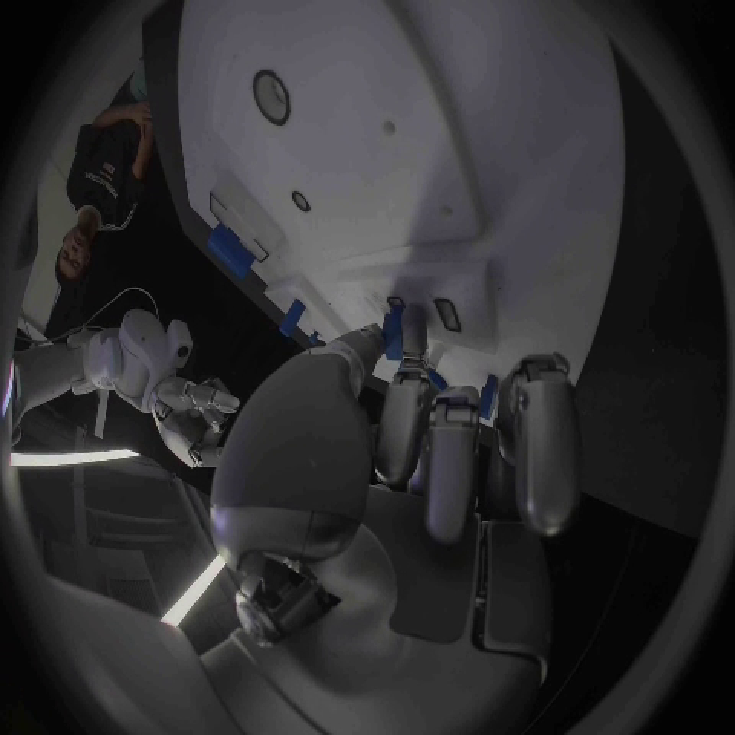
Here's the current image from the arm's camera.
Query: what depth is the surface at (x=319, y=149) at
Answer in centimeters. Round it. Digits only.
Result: 7
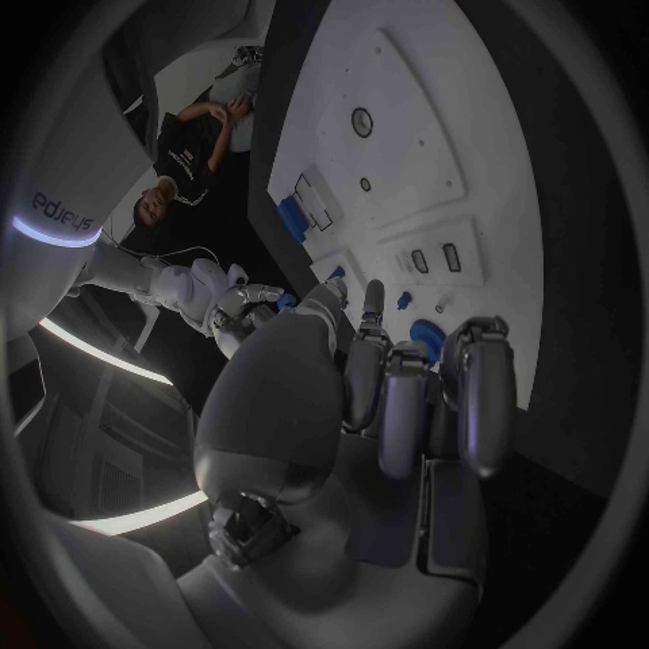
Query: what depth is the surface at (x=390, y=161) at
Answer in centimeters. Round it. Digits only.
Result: 12
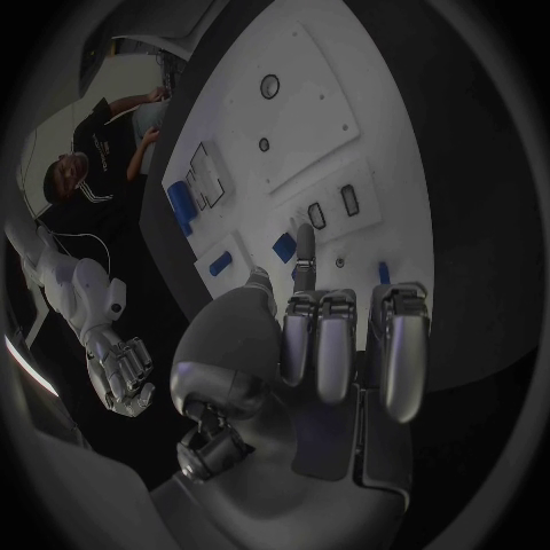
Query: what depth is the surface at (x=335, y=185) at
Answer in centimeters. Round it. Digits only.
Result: 13
